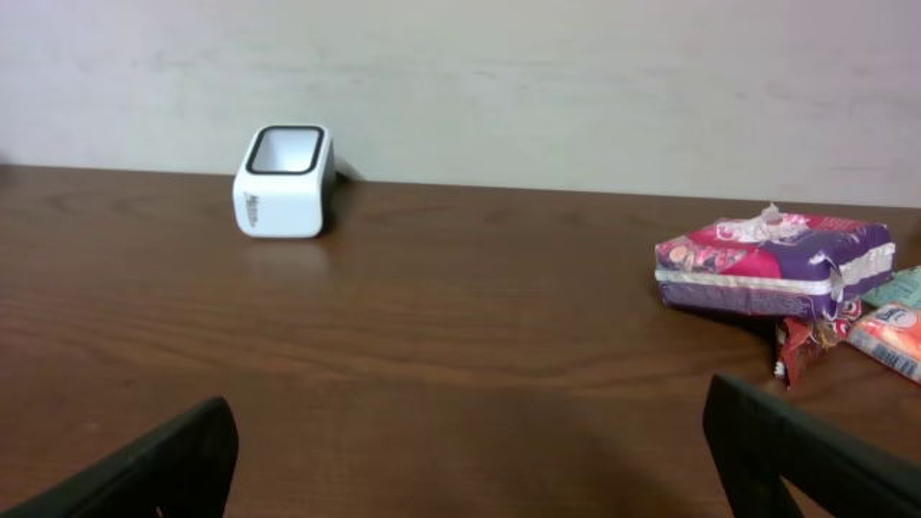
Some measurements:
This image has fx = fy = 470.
Q1. fingertips to the mint-green packet at column 900, row 289, forward component along the gripper's pointing direction only? (Unit: centimetres) Reply in plain English.
A1. 25.0 cm ahead.

Q2. Could you work out how far sideways the hand has to go to line up with the mint-green packet at column 900, row 289? (Unit: centimetres) Reply in plain English.
A2. Maybe 34.6 cm to the right.

Q3. How far apart sideways are the gripper tips and the small orange packet at column 884, row 335, and in what direction? (Unit: centimetres) Reply in plain English.
A3. It comes to 30.4 cm to the right.

